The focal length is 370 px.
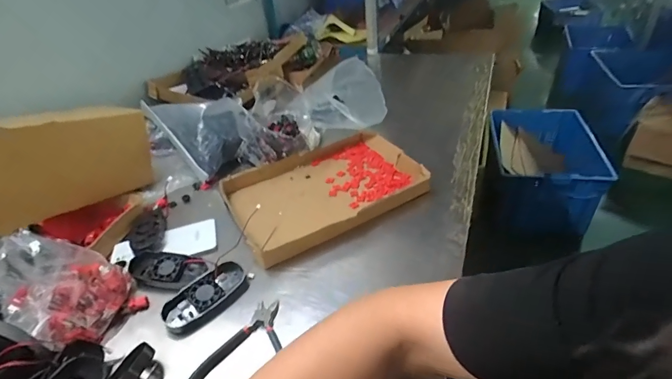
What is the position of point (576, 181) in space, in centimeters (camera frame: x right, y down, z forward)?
(94.3, -3.1, 145.8)

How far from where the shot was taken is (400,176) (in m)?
0.680

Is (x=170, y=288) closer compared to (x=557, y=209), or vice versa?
(x=170, y=288)

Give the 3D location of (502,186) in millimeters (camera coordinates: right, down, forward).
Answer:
(672, -13, 1500)

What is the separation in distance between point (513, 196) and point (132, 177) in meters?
1.389

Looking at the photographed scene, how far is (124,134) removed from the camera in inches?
26.36

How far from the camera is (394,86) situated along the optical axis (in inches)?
59.47

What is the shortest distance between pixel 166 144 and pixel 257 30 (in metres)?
0.726

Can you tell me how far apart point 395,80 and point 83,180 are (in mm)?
1155

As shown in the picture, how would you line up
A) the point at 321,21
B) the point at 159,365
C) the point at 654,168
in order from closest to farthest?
the point at 159,365
the point at 321,21
the point at 654,168

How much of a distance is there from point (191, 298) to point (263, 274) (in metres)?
0.100

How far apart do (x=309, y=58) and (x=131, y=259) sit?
0.925m

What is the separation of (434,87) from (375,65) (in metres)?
0.264

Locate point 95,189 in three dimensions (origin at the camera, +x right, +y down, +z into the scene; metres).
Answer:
(-0.425, 0.000, 0.658)

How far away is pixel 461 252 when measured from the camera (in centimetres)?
53.6

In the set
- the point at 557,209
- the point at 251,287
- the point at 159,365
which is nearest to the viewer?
the point at 159,365

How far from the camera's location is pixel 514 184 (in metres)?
1.498

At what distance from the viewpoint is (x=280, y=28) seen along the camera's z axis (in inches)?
59.37

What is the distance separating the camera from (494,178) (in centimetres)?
151.6

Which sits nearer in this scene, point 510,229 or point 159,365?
point 159,365

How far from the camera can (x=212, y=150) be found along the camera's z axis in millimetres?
741

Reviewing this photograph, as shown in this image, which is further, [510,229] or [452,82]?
[510,229]

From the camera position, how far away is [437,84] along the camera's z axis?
4.821 feet
